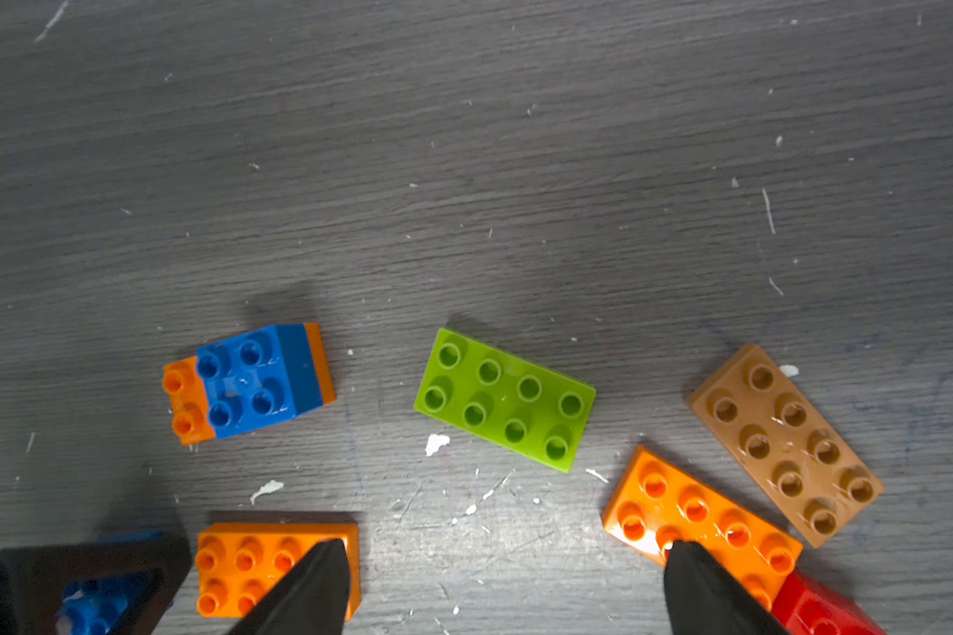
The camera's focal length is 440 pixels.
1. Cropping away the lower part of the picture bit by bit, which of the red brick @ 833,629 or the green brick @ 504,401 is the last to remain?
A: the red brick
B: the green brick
B
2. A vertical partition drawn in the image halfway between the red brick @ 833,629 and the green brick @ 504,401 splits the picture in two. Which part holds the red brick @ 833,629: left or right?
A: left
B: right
B
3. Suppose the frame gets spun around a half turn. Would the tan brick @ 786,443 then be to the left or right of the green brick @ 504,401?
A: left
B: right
A
